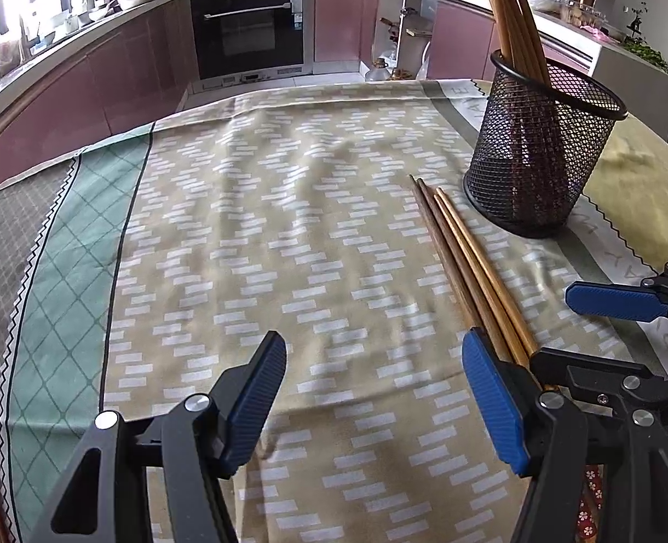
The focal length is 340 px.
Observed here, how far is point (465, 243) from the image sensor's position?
181 mm

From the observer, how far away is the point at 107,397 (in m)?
0.13

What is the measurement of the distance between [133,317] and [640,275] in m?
0.32

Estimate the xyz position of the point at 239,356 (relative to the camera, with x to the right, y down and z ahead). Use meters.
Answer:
(-0.043, 0.039, 0.146)

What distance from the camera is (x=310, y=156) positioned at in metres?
0.23

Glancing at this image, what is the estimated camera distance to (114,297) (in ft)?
0.54

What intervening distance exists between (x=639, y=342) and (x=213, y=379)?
0.765 feet

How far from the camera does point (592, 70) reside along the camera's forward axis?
484 mm

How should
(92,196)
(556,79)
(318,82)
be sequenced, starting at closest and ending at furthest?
(556,79) < (92,196) < (318,82)

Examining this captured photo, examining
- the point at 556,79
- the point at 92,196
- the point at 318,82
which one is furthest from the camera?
the point at 318,82

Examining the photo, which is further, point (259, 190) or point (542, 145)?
point (259, 190)

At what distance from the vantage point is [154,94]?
133.2 centimetres

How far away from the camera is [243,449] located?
0.254 ft

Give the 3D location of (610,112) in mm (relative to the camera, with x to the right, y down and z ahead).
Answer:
(138, -79, 112)

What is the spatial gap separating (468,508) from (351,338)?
93mm

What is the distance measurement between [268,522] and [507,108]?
0.23 m

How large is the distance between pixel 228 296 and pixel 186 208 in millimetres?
79

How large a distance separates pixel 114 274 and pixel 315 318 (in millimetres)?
128

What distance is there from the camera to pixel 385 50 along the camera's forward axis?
5.627 ft

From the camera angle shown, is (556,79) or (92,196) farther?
(92,196)

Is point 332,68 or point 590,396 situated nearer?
point 590,396

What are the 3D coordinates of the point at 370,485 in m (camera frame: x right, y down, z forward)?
(0.012, 0.084, 0.112)

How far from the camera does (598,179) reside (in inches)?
9.14
